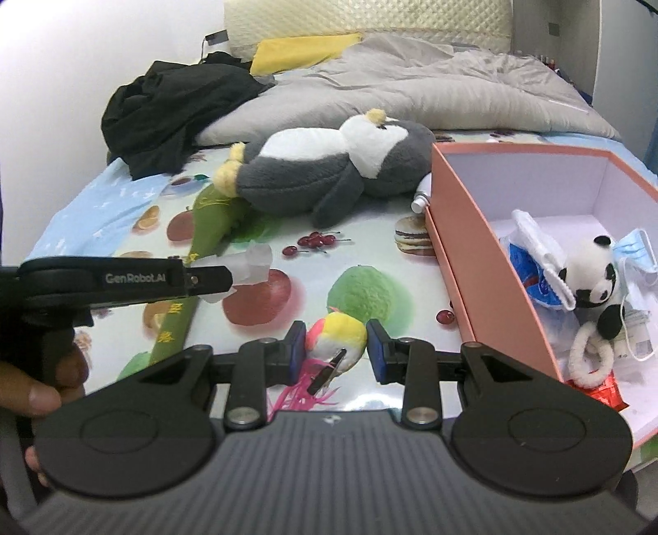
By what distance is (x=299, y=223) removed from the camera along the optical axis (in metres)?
0.429

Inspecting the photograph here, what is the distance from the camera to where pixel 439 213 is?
0.330 meters

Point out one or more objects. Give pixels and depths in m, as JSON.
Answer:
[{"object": "small panda", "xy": [592, 275], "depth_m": 0.188}, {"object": "grey duvet", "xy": [432, 90], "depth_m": 0.582}, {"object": "orange box", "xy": [464, 246], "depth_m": 0.252}]

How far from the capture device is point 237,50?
1593 millimetres

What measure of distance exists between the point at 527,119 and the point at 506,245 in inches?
18.50

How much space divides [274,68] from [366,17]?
648 mm

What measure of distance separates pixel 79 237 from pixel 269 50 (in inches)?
59.91

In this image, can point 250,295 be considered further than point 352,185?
No

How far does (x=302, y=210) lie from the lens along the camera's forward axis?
406 millimetres

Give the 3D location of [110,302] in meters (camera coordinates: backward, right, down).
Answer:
(-0.102, -0.094, 0.020)

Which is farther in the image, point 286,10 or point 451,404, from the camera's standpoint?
point 286,10

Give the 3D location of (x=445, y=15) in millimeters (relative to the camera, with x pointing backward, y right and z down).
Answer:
(-1303, 660, -1413)

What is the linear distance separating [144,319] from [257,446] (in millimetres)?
360

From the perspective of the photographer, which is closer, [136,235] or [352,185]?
[352,185]

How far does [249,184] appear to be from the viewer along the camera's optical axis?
0.369 m

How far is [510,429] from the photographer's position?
0.046m

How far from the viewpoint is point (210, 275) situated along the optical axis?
0.594 ft

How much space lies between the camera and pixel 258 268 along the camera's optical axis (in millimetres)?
221
